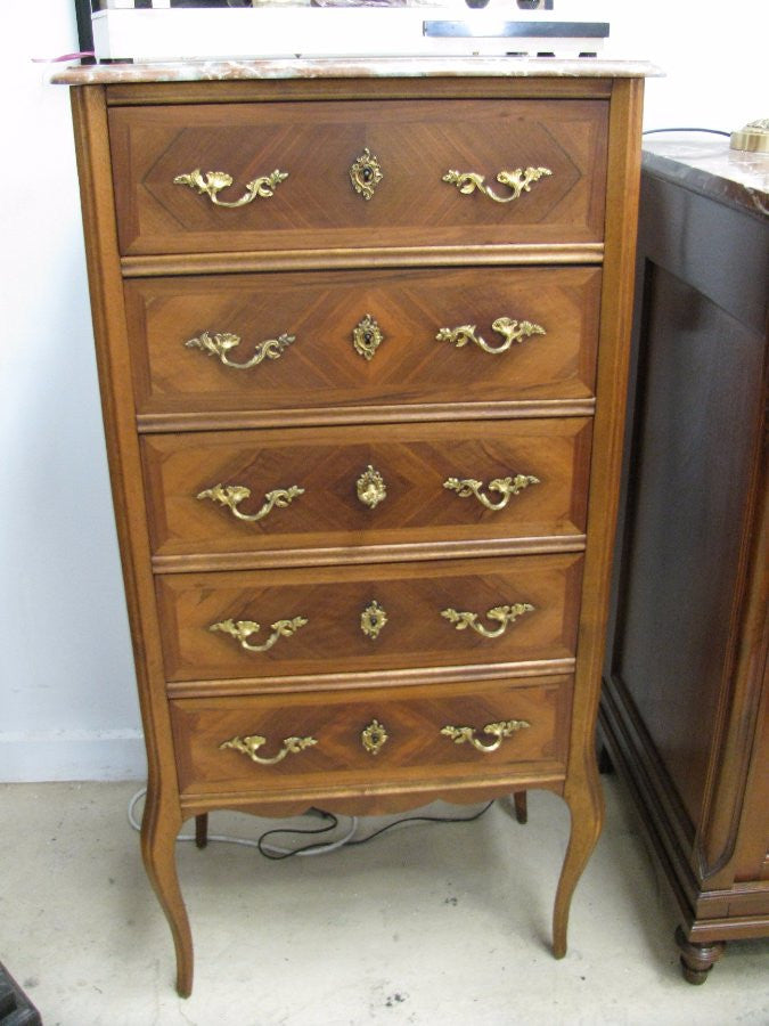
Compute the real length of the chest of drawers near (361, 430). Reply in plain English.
In real life, the chest of drawers near (361, 430) is about 3.5 ft long.
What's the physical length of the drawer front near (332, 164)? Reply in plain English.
The span of the drawer front near (332, 164) along its longest direction is 1.7 ft.
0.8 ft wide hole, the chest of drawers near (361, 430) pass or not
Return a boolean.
false
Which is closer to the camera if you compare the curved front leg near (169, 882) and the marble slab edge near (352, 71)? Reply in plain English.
In the depth comparison of the curved front leg near (169, 882) and the marble slab edge near (352, 71), the closer one is the marble slab edge.
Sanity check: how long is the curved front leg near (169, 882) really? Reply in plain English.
The object referred to as the curved front leg near (169, 882) is roughly 0.9 ft long.
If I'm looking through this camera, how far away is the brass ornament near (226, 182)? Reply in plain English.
The picture puts the brass ornament near (226, 182) at a depth of 5.4 ft.
